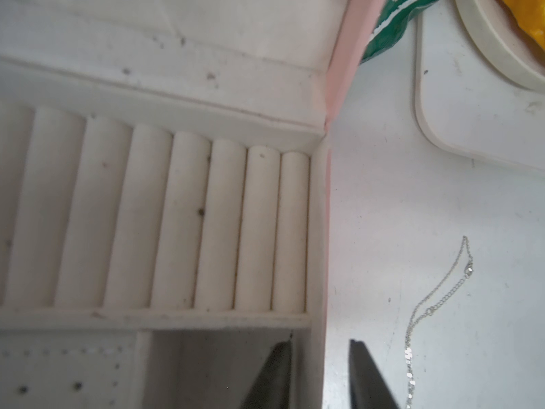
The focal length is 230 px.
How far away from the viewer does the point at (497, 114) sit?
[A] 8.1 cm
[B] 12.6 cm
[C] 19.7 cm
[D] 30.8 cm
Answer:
C
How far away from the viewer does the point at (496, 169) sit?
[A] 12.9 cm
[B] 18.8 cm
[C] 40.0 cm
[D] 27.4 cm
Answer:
B
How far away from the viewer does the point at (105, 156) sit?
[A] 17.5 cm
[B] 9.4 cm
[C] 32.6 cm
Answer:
B
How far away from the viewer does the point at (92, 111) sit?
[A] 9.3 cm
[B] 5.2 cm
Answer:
A
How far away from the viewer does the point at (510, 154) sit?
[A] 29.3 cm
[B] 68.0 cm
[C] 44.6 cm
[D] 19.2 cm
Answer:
D
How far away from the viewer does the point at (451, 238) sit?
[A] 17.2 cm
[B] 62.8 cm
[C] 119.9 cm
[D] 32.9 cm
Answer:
A
